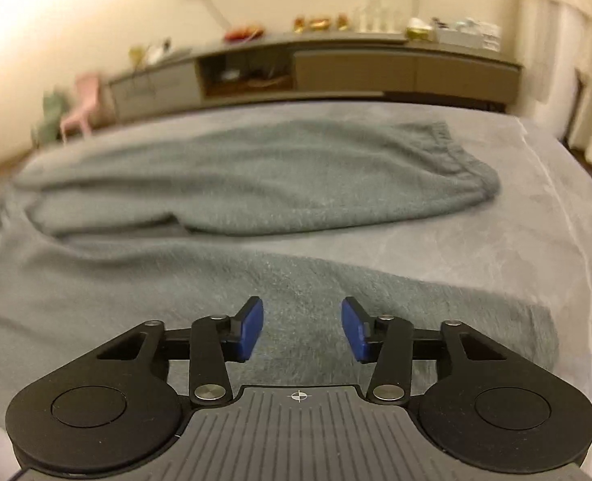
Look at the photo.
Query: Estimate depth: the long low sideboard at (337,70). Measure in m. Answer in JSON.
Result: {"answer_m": 1.237}
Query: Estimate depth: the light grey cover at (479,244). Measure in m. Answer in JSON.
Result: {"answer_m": 0.224}
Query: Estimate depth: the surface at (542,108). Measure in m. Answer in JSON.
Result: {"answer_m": 1.075}
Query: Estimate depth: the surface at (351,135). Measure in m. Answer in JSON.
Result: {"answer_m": 0.333}
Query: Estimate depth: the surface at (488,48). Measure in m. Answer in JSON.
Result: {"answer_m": 1.165}
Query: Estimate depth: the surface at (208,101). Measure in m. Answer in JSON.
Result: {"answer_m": 1.424}
